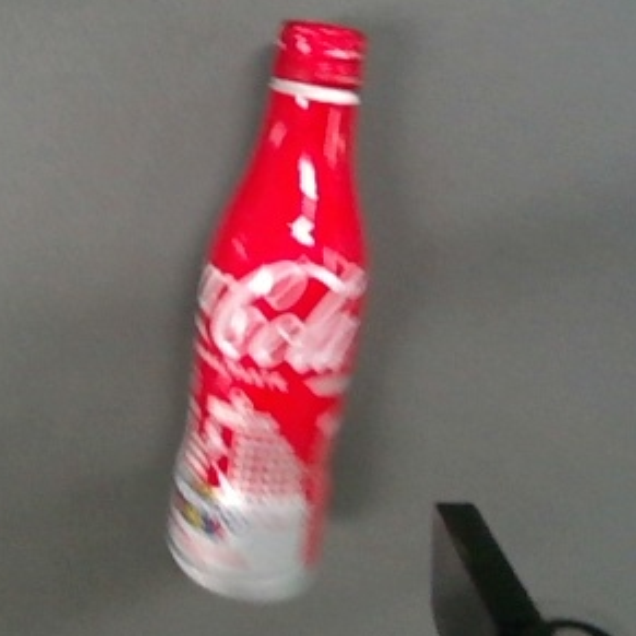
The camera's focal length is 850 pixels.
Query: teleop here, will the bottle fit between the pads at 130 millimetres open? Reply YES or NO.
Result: YES
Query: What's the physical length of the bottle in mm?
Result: Maybe 191 millimetres.
